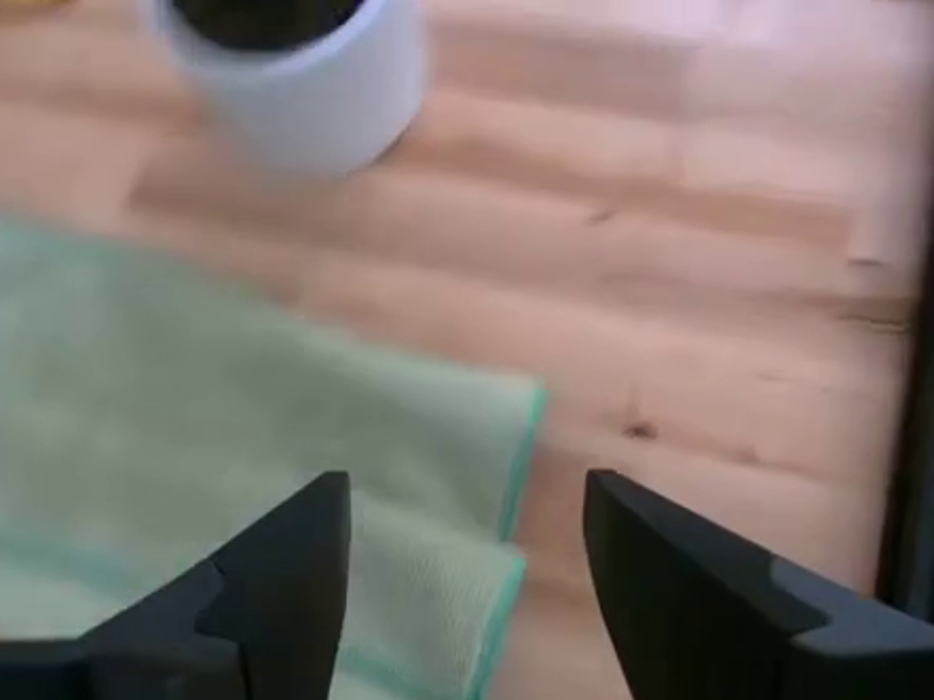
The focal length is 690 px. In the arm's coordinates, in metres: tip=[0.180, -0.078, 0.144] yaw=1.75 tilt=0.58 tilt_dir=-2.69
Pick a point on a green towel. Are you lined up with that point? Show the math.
Green towel: at (24, 409)
Going straight down, the gripper lands at: (509, 509)
Offset right in the picture ≈ -0.212 m
Offset up in the picture ≈ 0.043 m
Picture right, in the arm's axes = (cos(yaw), sin(yaw)) = (cos(1.75), sin(1.75)) = (-0.178, 0.984)
Picture up, in the arm's axes = (-sin(yaw), cos(yaw)) = (-0.984, -0.178)
Move = offset right × picture right + offset up × picture up = -0.212 × (-0.178, 0.984) + 0.043 × (-0.984, -0.178) = (-0.005, -0.216) m
Goal = tip + move = (0.180, -0.078) + (-0.005, -0.216) = (0.175, -0.294) m
Length of the move = √((-0.005)² + (-0.216)²) = 0.216 m
Lined up (within 0.02 m)? 0.216 ≥ 0.02, so no
